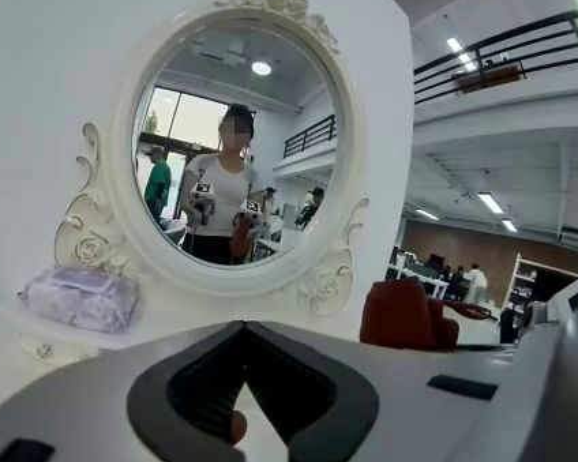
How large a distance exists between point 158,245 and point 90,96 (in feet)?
1.02

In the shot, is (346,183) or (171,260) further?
(346,183)

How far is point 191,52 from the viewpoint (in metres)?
0.30

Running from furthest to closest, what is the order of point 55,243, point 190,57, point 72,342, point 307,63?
point 307,63
point 190,57
point 55,243
point 72,342

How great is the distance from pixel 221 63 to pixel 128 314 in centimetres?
51.7

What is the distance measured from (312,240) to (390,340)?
0.31 meters

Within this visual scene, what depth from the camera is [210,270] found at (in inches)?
15.22

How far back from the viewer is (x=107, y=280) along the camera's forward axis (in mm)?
246

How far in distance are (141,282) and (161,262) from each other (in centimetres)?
6.1

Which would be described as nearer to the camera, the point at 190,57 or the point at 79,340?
the point at 79,340

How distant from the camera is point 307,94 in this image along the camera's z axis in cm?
43.3

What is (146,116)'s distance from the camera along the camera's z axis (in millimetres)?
289

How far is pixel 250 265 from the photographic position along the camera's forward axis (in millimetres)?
426

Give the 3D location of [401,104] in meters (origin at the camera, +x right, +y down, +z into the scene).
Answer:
(0.370, -0.387, 0.568)

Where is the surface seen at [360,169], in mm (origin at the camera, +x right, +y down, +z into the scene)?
(170, -141, 473)

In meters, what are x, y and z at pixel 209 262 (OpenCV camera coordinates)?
(-0.159, 0.065, 0.391)

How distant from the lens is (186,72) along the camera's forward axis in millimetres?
308

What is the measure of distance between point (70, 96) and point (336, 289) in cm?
69.9

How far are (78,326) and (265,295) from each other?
348 mm

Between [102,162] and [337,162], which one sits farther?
[337,162]

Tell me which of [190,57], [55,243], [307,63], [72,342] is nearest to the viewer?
[72,342]

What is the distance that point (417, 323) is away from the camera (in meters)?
0.15

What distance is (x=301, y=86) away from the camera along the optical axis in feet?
1.39
